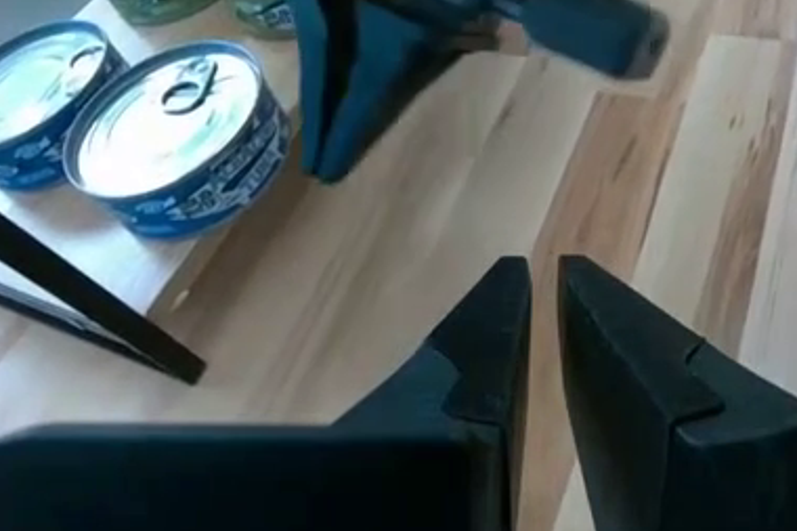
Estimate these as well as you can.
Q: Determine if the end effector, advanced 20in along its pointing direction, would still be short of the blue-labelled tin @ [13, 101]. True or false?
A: false
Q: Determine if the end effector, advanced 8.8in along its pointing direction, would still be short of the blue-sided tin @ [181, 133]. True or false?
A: false
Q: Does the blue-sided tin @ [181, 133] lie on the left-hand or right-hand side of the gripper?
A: That's left.
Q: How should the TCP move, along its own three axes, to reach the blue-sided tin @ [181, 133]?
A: It's 5in to the left, 1in down and 6in forward in the gripper's frame.
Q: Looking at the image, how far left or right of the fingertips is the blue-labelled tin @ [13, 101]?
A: My estimate is 9in to the left.
